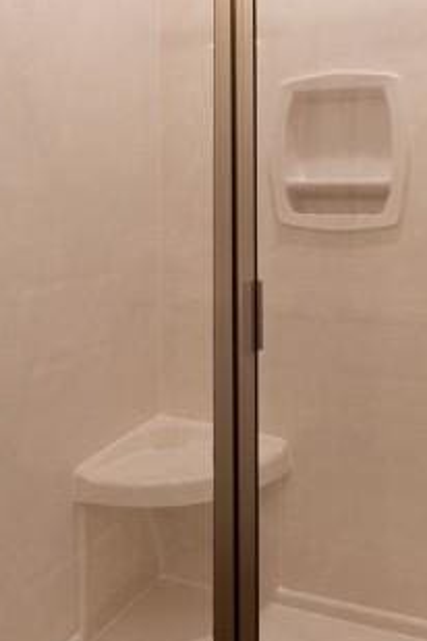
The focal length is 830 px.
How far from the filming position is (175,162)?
229cm

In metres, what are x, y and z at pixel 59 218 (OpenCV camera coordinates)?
(-0.41, -0.27, 2.18)

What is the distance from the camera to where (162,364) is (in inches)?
94.3

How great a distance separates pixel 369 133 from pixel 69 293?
0.92m

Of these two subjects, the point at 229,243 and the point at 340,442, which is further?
the point at 340,442

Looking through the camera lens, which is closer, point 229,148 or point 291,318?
point 229,148

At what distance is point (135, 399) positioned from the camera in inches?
94.5

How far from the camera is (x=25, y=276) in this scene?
209cm

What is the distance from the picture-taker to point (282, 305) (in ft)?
6.24

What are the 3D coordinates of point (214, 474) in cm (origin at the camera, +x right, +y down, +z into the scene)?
(0, 29, 163)

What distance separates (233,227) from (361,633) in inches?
51.6

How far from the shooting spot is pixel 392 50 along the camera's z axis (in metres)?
2.16

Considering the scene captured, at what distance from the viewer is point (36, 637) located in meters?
2.17

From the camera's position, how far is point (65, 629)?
2257mm

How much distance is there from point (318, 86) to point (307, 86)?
38mm

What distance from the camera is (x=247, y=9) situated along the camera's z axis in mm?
1492

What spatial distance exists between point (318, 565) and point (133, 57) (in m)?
1.49

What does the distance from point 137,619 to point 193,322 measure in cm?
83

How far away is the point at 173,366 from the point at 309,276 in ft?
1.69

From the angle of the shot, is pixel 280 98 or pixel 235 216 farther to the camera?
pixel 280 98

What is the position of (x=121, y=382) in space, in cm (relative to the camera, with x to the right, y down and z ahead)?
(-26, 17, 238)
